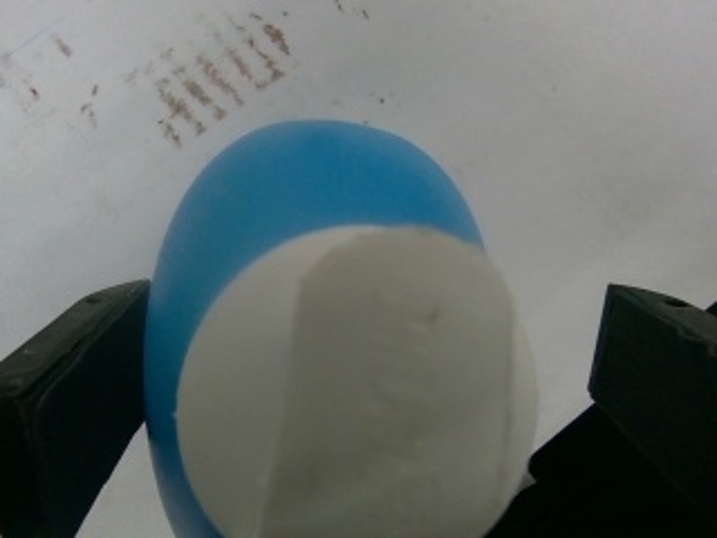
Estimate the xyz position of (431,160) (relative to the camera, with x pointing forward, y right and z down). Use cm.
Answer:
(23.9, 3.5, -5.3)

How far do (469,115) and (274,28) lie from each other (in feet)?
0.336

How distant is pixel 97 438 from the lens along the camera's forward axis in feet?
0.236

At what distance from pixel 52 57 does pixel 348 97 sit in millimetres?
134

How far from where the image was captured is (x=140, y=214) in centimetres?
21.5

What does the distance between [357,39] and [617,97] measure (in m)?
0.137

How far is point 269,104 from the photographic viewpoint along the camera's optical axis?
0.737 ft

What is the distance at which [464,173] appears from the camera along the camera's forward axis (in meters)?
0.243

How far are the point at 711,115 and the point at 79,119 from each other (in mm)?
316

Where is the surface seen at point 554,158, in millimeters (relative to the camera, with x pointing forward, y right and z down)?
(252, 98, -56)

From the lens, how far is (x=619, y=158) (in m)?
0.259

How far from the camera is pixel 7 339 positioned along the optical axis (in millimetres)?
205

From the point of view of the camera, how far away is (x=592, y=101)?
0.837ft

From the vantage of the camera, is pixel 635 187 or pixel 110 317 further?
pixel 635 187

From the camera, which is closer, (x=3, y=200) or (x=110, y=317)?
(x=110, y=317)

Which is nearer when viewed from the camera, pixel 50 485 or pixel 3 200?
pixel 50 485

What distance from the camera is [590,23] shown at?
0.254 m
